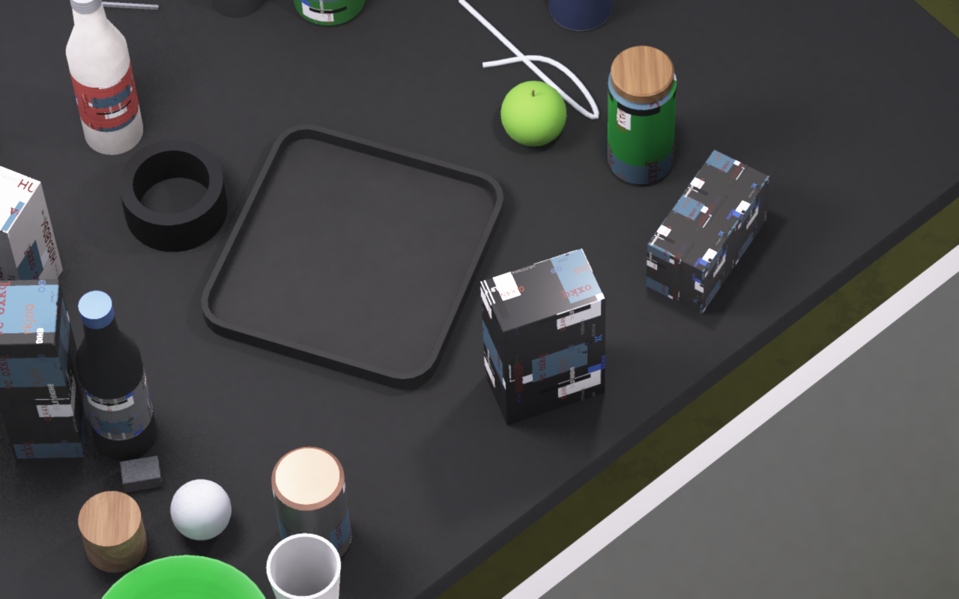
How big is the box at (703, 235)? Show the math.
Actual size ≈ 14.9 cm
Edges: (664, 294), (750, 167)
Size in the image = √((750 - 664)² + (294 - 167)²) = 153 px
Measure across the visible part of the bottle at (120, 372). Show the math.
Actual size ≈ 6.0 cm
Edges: (80, 383), (143, 367)
Size in the image = √((143 - 80)² + (383 - 367)²) = 65 px
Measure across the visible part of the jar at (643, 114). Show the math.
Actual size ≈ 6.5 cm
Edges: (608, 113), (674, 116)
Size in the image = √((674 - 608)² + (116 - 113)²) = 66 px
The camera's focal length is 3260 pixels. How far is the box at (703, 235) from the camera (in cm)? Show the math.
Depth = focal length · actual size / size in the image = 3260 · 14.9 / 153 = 317.5 cm
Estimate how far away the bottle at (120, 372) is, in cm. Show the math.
Depth = focal length · actual size / size in the image = 3260 · 6.0 / 65 = 300.9 cm
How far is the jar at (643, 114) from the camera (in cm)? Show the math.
Depth = focal length · actual size / size in the image = 3260 · 6.5 / 66 = 321.1 cm
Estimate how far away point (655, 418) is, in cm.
311.9
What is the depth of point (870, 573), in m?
3.295
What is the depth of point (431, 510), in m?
3.066
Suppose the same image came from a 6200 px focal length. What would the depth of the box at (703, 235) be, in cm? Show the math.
Depth = focal length · actual size / size in the image = 6200 · 14.9 / 153 = 603.8 cm
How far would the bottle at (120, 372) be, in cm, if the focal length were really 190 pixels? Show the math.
Depth = focal length · actual size / size in the image = 190 · 6.0 / 65 = 17.5 cm
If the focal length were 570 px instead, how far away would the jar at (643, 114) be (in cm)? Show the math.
Depth = focal length · actual size / size in the image = 570 · 6.5 / 66 = 56.1 cm
